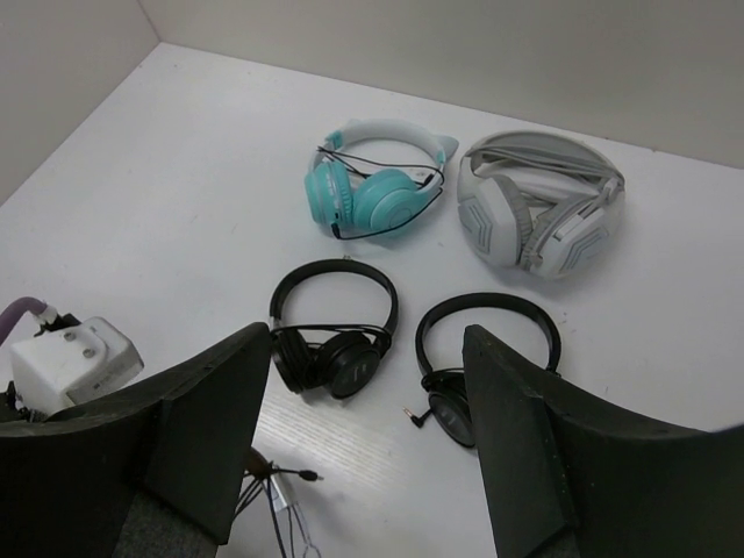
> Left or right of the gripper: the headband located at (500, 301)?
right
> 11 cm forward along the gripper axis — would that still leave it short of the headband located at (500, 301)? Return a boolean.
true
